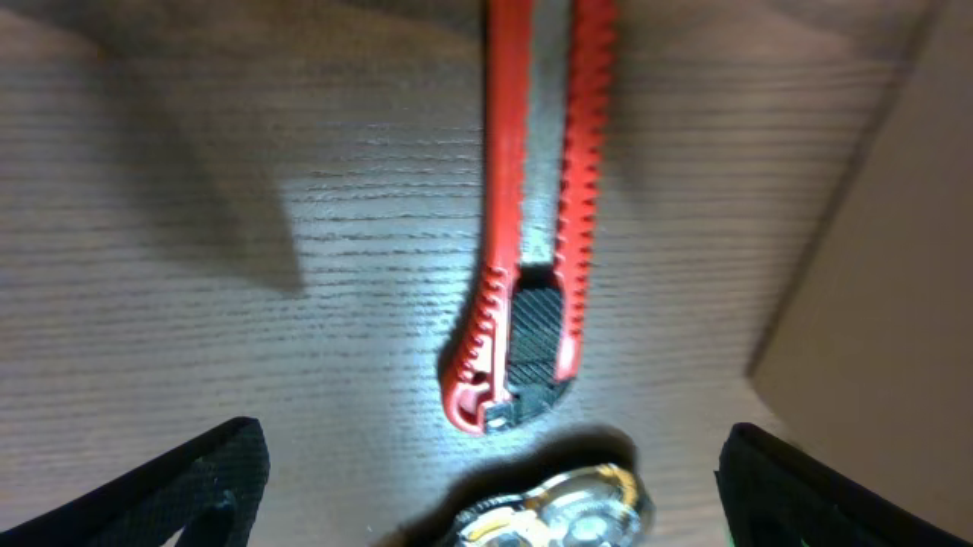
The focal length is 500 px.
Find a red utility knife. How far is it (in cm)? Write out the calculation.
Location: (514, 362)
Endpoints: (485, 210), (594, 223)
Apparent size = √((594 - 485)² + (223 - 210)²) = 110 px
True size ≈ 2.9 cm
Distance = focal length × true size / apparent size = 500 × 2.9 / 110 = 13.2 cm
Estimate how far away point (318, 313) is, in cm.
12.5
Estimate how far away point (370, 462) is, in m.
0.147
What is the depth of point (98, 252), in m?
0.108
